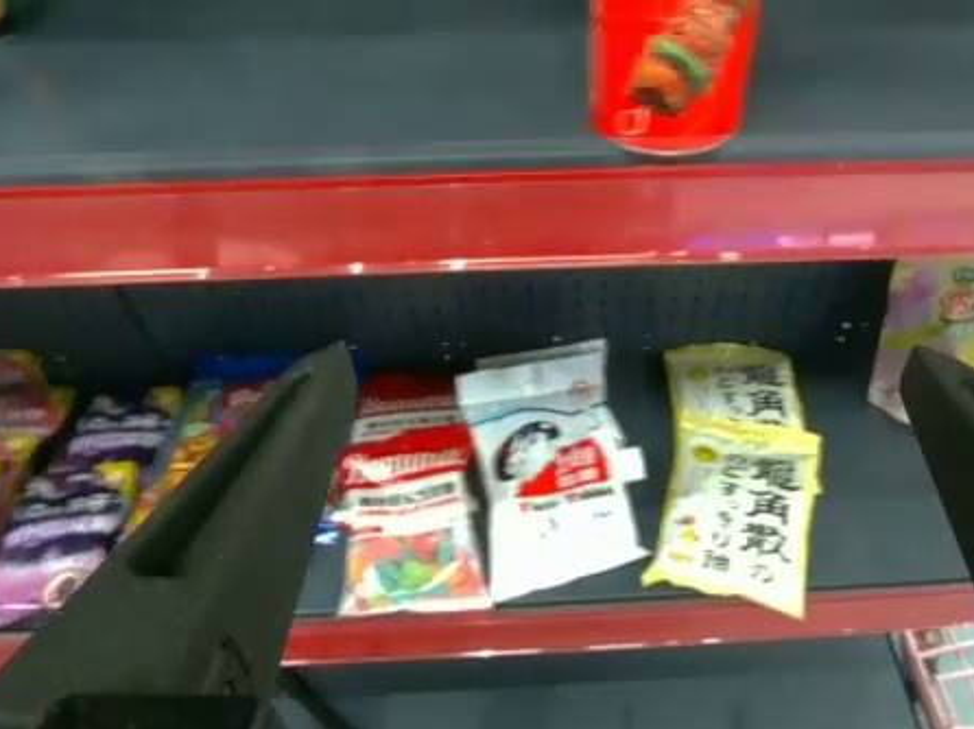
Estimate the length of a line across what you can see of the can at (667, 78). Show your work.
Physical span ≈ 6.2 cm
Opposite edges: (590, 78), (747, 78)
Span in pixels = 747 − 590 = 157 px
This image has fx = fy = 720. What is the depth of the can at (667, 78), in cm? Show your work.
Distance = focal length × physical span / span in pixels = 720 × 6.2 / 157 = 28.4 cm
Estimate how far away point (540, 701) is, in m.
0.945
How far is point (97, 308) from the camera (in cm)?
72.2
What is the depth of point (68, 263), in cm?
30.0
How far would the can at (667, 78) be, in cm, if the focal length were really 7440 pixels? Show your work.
Distance = focal length × physical span / span in pixels = 7440 × 6.2 / 157 = 293.8 cm
